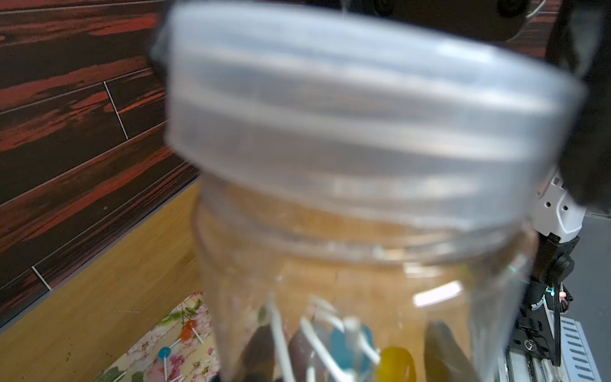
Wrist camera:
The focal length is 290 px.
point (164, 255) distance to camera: 58.4cm
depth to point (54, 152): 52.4cm
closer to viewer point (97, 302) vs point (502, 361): point (502, 361)
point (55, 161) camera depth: 52.7cm
